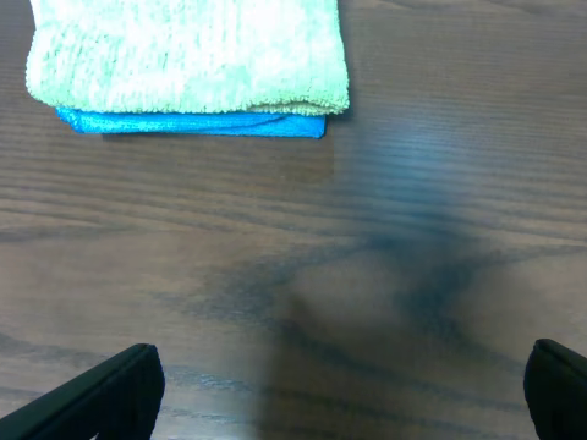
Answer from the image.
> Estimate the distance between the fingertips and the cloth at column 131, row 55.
0.19 metres
